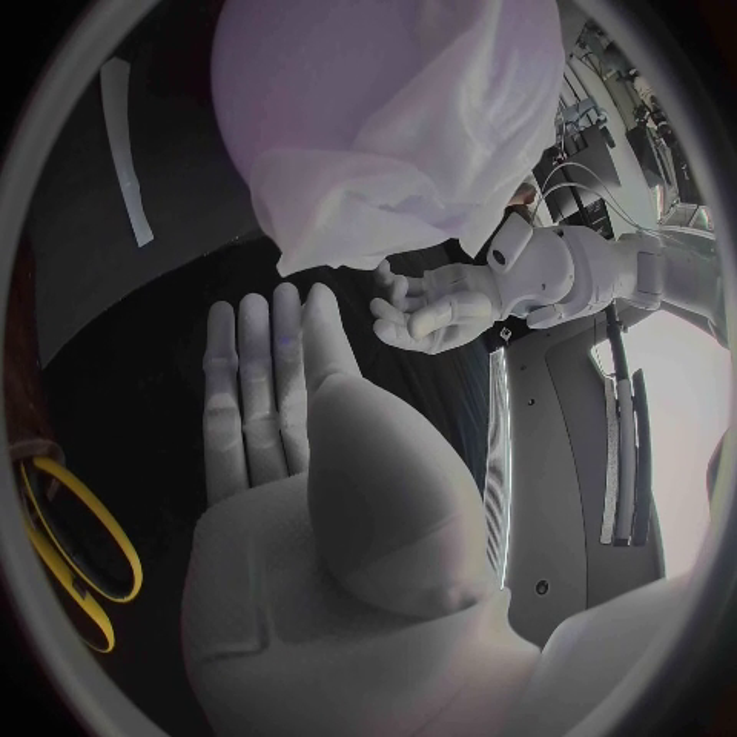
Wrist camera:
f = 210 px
Q: Point (493, 406) is how far from point (453, 404)? Answer in meters. Round it.
A: ~1.0 metres
Q: I need to know if point (490, 347) is closer than 6 metres to the camera. Answer yes or no.
A: Yes
Q: How far into the scene is point (453, 404), counting from the camera? Answer in meters. Round it.
A: ~1.3 metres
Q: What's the range from the camera to point (473, 421)? Answer in meters. Round it.
A: ~1.5 metres
